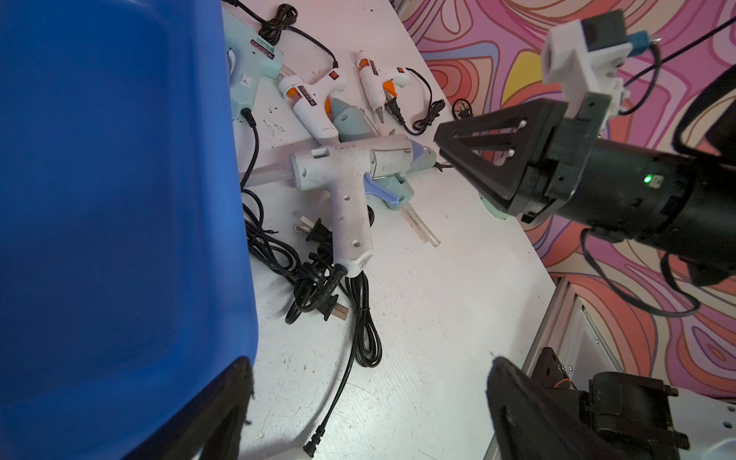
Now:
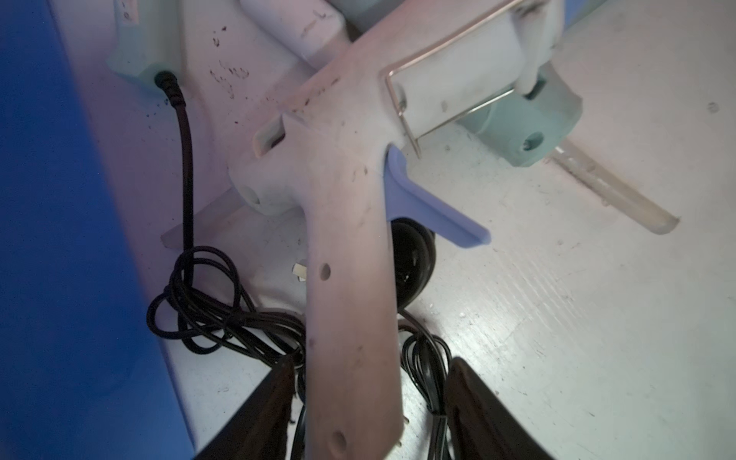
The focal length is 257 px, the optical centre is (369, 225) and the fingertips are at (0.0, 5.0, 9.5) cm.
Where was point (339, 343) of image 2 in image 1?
[355, 217]
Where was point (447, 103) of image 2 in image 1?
[384, 167]
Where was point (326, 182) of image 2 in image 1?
[347, 173]
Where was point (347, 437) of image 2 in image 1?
[360, 243]
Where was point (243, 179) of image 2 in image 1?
[303, 163]
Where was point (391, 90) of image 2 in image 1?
[373, 155]
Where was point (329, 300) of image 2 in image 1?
[349, 206]
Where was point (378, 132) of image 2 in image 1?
[365, 166]
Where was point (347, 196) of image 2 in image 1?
[355, 179]
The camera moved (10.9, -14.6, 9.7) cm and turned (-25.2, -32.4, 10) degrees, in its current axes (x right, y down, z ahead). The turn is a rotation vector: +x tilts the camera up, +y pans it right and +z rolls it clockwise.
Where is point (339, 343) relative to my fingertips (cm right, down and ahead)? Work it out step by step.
Same point in image 1: (355, 217)
Lens distortion: small
With the camera's turn undone = (355, 217) rotated by (25.2, 32.4, -10) degrees = (510, 68)
Parallax in y = 68 - 343 = -275 px
Pixels from centre = 68 - 225 = -157 px
Depth = (focal length * move down - pixels from centre * move ahead) / parallax = (257 * (-14.6) - (-157) * 9.7) / (-275) = (-3752.2 - (-1522.9)) / (-275) = -2229.3 / (-275) = 8.1 cm
Right of the camera ≈ -0.9 cm
Down from the camera ≈ 3.5 cm
Offset = (right, down, depth) - fingertips = (-0.9, 3.5, 8.1) - (0.0, 5.0, 9.5) = (-0.9, -1.5, -1.4) cm
If I closed now, would that point be between the fingertips? no
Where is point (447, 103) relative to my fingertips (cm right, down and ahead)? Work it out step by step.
Same point in image 1: (384, 167)
Lens distortion: small
With the camera's turn undone = (384, 167) rotated by (25.2, 32.4, -10) degrees = (555, -36)
Parallax in y = -36 - 103 = -139 px
Pixels from centre = -36 - 225 = -261 px
Depth = (focal length * move down - pixels from centre * move ahead) / parallax = (257 * (-14.6) - (-261) * 9.7) / (-139) = (-3752.2 - (-2531.7)) / (-139) = -1220.5 / (-139) = 8.8 cm
Right of the camera ≈ 2.6 cm
Down from the camera ≈ -3.9 cm
Offset = (right, down, depth) - fingertips = (2.6, -3.9, 8.8) - (0.0, 5.0, 9.5) = (2.6, -8.9, -0.7) cm
If I closed now, would that point be between the fingertips? no
